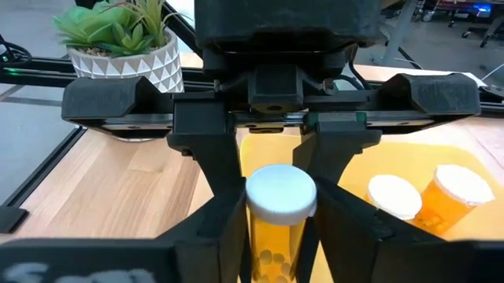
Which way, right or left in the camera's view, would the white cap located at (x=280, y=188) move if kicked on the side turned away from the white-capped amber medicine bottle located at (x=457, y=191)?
Right.

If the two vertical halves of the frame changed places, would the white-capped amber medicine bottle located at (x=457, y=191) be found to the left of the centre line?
Yes.

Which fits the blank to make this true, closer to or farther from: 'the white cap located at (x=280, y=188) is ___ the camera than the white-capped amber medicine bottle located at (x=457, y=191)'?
Closer to.

